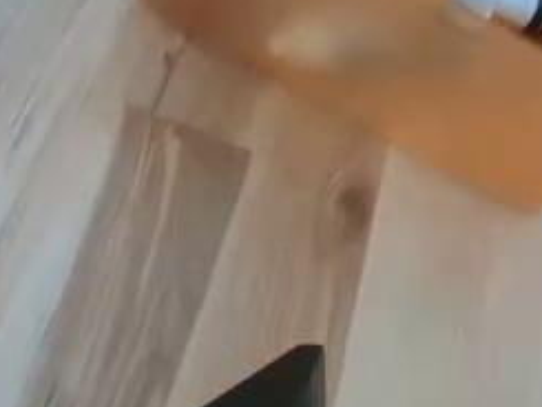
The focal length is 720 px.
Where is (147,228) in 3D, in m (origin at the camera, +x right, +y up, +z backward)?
(-0.034, -0.008, -0.211)

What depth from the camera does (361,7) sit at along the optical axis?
0.211 metres

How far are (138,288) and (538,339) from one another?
0.131 metres

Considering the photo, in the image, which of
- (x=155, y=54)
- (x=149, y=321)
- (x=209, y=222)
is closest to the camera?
(x=149, y=321)

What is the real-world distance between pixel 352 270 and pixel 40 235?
0.089 meters

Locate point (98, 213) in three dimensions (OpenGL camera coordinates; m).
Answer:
(-0.046, -0.003, -0.209)

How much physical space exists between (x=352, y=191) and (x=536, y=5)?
13.1 cm

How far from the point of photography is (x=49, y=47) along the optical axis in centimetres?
23.3

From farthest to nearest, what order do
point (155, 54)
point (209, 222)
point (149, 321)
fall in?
point (155, 54), point (209, 222), point (149, 321)

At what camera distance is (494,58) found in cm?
20.6

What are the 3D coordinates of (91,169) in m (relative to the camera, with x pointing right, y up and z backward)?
(-0.049, 0.009, -0.216)

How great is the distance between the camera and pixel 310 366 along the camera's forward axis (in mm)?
96

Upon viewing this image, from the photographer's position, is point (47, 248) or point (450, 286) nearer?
point (47, 248)

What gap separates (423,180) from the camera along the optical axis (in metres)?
0.252

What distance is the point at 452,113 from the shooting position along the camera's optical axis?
23.2 cm

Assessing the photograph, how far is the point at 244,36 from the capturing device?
24.1 cm

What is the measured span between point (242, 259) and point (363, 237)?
0.042 metres

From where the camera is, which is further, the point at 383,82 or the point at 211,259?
the point at 383,82

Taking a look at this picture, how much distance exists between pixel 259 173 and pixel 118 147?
4.2cm

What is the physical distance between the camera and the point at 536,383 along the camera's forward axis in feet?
0.726

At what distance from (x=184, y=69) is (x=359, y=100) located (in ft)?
0.190

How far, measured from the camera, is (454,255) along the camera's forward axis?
0.239 m
